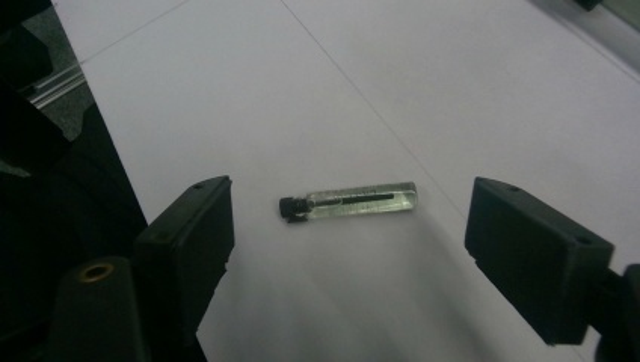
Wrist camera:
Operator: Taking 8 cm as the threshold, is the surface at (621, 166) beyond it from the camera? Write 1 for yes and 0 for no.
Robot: 1
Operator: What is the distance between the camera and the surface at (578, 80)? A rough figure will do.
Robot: 14 cm
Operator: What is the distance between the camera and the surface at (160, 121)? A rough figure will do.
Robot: 16 cm
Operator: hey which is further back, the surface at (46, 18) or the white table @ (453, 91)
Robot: the surface at (46, 18)
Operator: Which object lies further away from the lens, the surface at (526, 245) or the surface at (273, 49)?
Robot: the surface at (273, 49)
